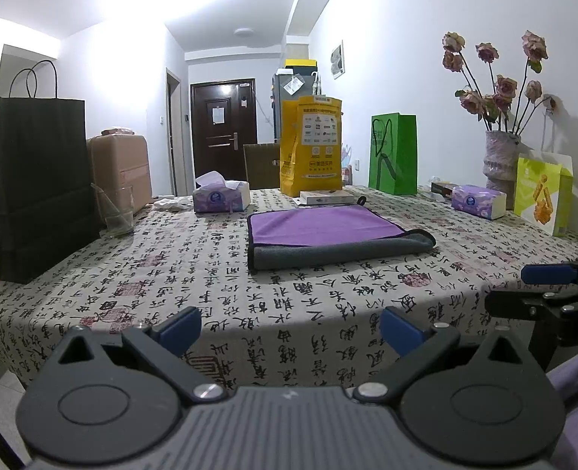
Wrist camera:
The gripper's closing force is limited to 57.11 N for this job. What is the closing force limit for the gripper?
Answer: The closing force limit is 57.11 N.
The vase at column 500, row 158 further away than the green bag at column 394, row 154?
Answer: no
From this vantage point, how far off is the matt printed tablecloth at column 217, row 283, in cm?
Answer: 34.8cm
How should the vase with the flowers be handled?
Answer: Grip gently and keep it upright.
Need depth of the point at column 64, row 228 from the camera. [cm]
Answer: 42.4cm
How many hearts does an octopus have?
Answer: Three hearts.
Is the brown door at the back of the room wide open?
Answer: No, it's shut.
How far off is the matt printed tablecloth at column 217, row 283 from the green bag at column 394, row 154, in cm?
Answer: 72.2cm
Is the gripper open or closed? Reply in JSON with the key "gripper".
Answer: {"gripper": "open"}
